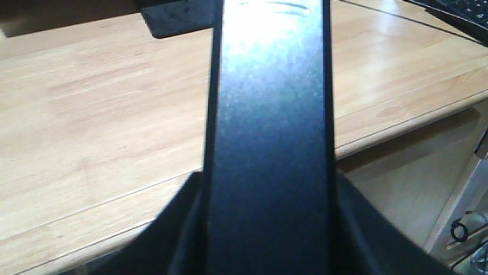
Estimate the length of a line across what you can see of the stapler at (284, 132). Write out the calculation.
Physical size ≈ 3.0 cm
Opposite edges: (206, 132), (332, 132)
Size in pixels = 332 - 206 = 126 px
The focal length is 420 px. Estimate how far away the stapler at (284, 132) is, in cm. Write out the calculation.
Distance = focal length * physical size / size in pixels = 420 * 3.0 / 126 = 10.0 cm
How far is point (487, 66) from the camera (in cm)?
62.2
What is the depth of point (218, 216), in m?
0.094
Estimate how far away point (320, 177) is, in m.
0.098
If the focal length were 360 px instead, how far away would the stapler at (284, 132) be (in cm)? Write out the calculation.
Distance = focal length * physical size / size in pixels = 360 * 3.0 / 126 = 8.6 cm
